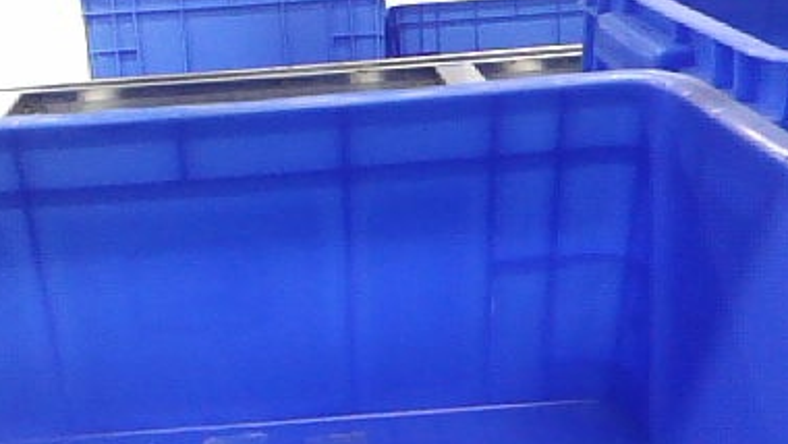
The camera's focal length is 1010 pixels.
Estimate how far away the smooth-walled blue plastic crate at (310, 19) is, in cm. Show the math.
Actual size ≈ 39.4 cm
Edges: (88, 36), (383, 15)
Apparent size = √((383 − 88)² + (36 − 15)²) = 296 px
Depth = focal length × actual size ÷ apparent size = 1010 × 39.4 ÷ 296 = 134.4 cm
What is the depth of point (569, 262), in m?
0.457
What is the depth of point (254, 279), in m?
0.454
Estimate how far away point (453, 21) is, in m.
1.632
